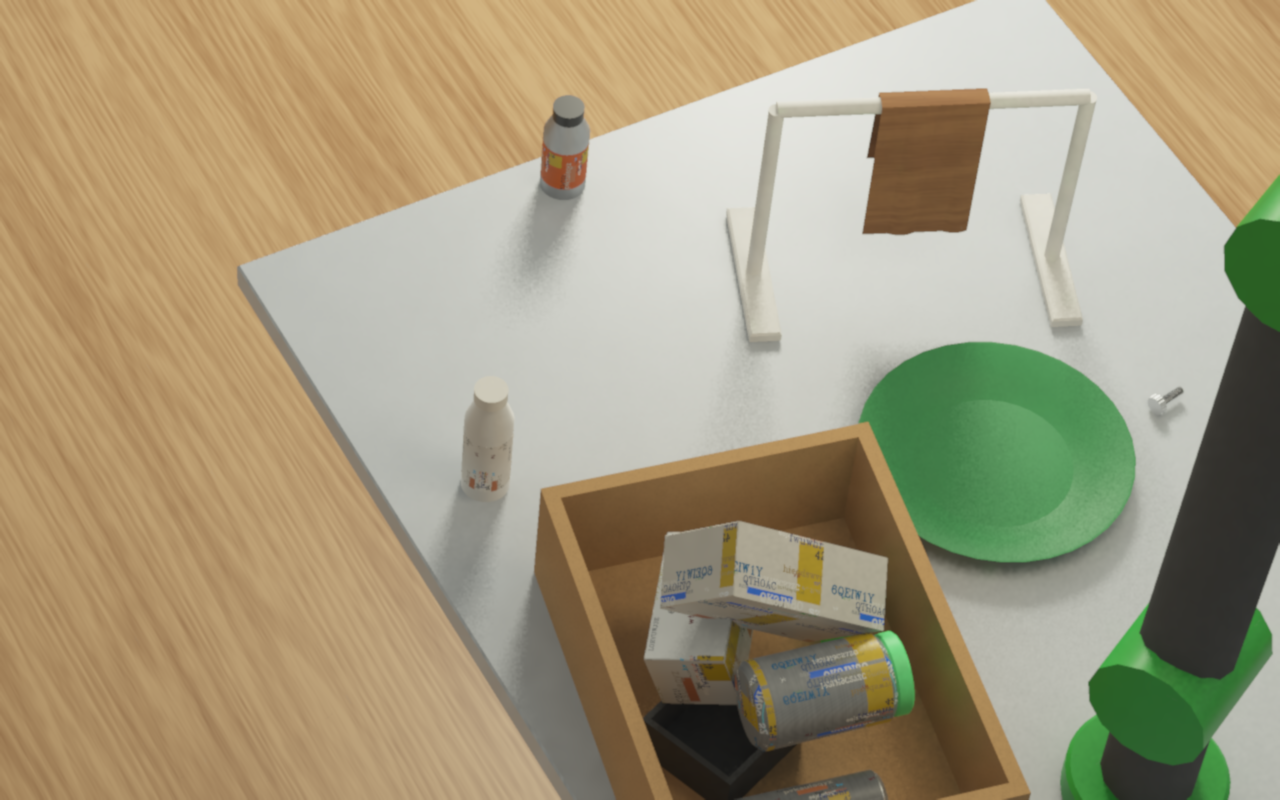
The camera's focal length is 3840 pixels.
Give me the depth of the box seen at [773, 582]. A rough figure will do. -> roughly 314 centimetres
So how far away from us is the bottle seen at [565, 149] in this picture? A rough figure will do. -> roughly 362 centimetres
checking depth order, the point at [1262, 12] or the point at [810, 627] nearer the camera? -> the point at [810, 627]
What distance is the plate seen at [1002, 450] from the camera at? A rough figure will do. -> roughly 351 centimetres
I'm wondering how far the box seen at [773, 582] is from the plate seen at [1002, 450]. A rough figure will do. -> roughly 45 centimetres
